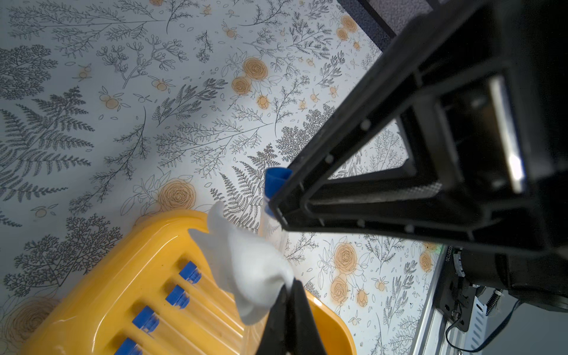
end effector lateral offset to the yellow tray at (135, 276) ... left by 15 cm
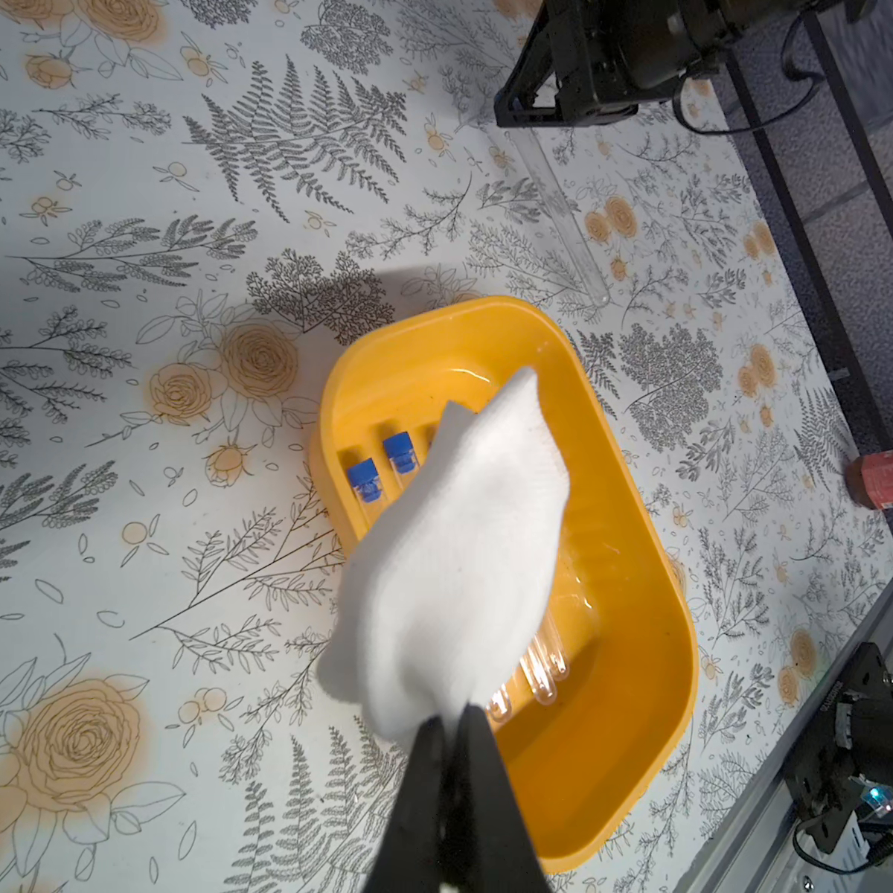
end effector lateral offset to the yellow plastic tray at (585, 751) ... right by 8 cm
